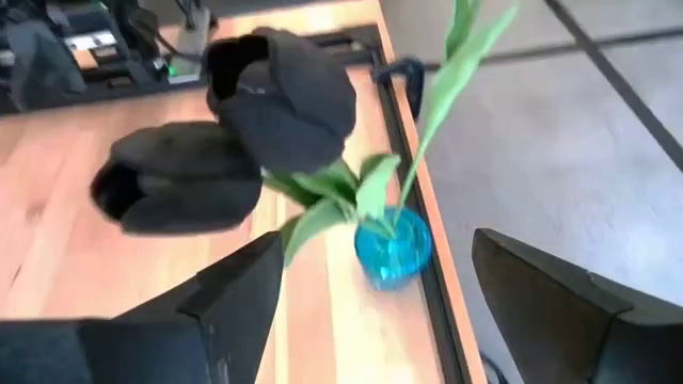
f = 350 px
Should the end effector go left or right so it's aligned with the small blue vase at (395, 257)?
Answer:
right
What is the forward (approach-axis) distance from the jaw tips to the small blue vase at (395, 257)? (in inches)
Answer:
6.4 inches
